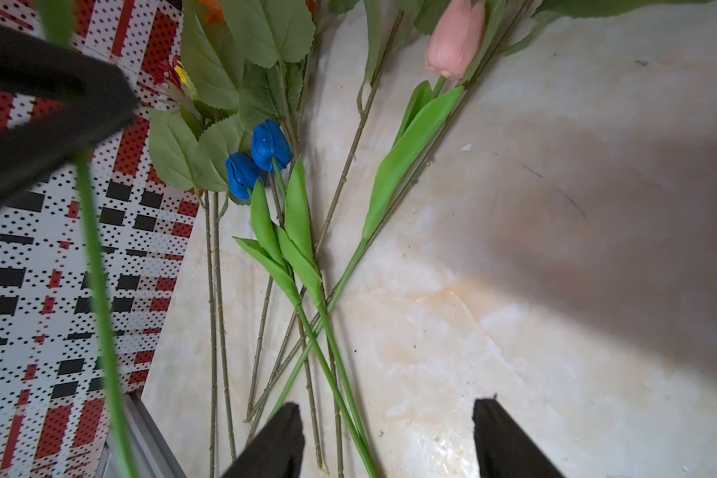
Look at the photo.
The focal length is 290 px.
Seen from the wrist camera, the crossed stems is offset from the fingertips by 4.8 cm to the left.
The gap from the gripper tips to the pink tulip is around 20.8 cm.
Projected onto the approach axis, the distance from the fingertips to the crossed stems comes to 12.3 cm.
